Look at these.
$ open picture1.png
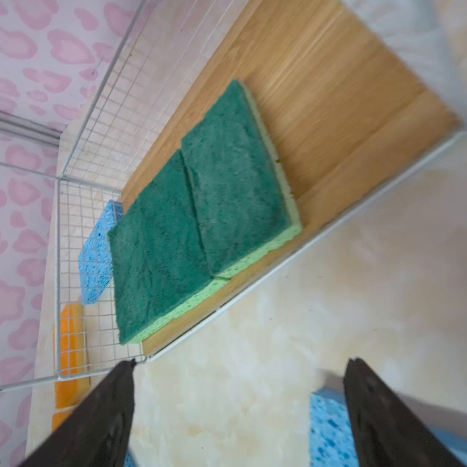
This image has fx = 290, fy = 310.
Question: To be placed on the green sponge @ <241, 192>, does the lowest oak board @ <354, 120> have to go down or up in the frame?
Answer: down

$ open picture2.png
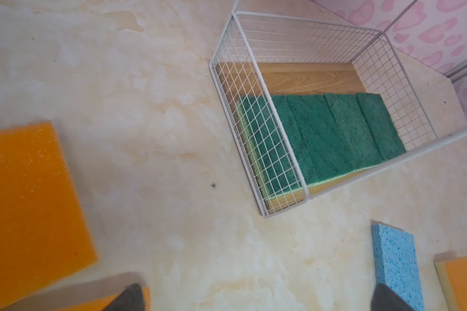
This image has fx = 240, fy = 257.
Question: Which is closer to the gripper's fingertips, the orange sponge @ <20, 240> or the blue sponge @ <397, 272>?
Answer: orange sponge

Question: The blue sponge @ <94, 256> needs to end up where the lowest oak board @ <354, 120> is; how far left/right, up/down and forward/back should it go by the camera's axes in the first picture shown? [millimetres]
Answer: right: 256, then up: 100, then back: 231

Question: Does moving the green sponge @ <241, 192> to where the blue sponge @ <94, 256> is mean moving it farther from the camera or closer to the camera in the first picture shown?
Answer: farther

